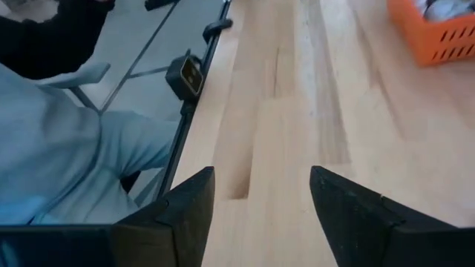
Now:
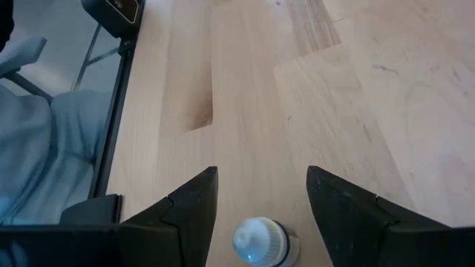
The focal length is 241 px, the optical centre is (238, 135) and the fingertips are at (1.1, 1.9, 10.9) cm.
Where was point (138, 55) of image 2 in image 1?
[196, 119]
